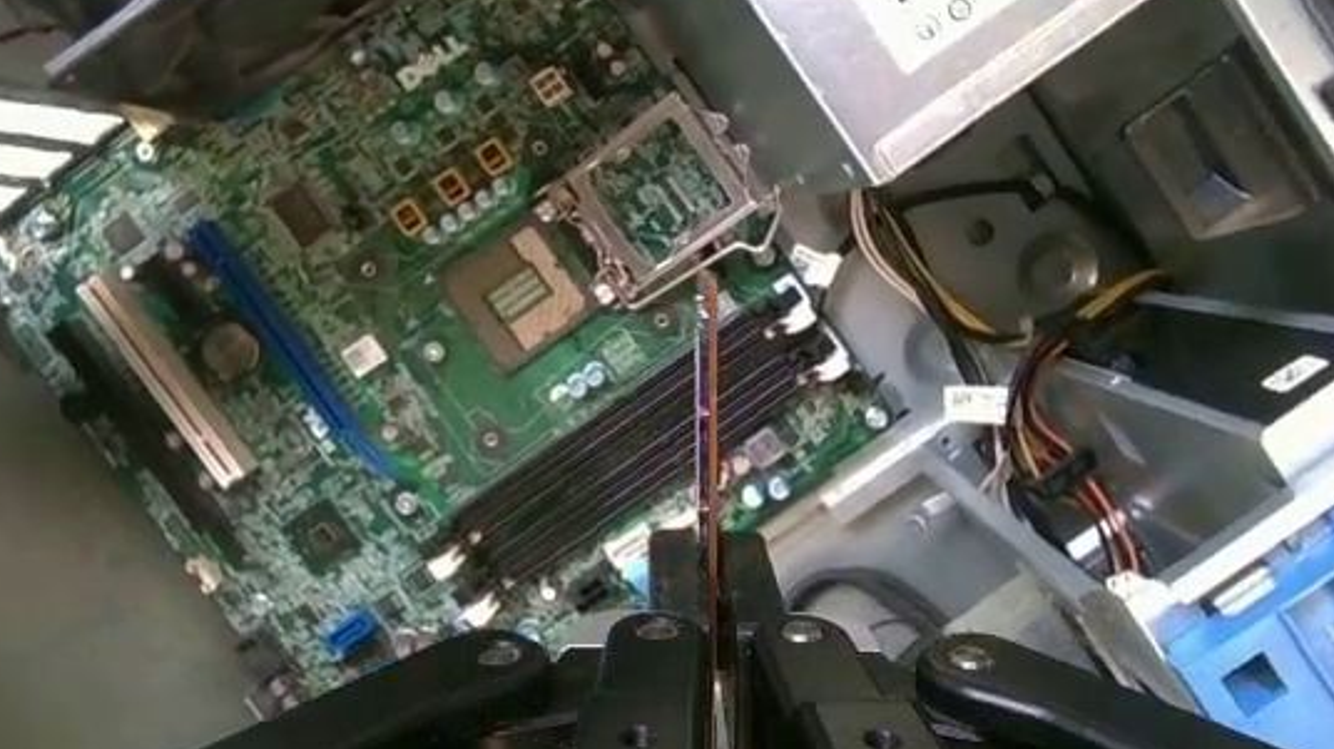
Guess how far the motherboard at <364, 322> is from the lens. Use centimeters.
35
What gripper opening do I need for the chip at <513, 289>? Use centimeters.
4
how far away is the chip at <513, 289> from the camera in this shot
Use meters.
0.35
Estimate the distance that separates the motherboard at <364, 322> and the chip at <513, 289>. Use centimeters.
6
